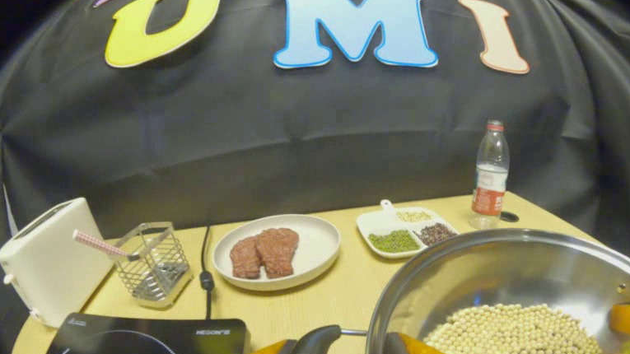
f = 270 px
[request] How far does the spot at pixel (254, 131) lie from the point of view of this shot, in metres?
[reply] approximately 0.555 m
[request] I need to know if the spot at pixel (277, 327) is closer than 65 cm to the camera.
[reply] yes
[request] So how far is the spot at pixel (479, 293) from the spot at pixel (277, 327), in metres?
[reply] approximately 0.237 m
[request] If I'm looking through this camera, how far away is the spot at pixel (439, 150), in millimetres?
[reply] approximately 582 mm
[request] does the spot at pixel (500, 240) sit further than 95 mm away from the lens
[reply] yes
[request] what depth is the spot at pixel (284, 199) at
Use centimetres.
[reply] approximately 59.7 cm
